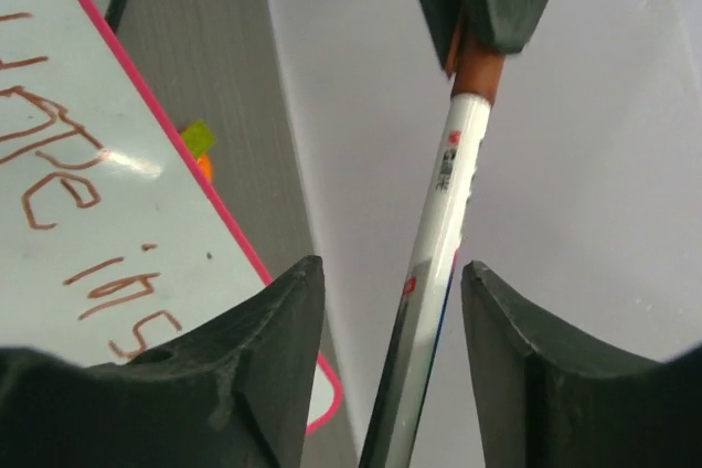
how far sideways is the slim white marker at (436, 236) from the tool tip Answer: Something like 1.1 centimeters to the right.
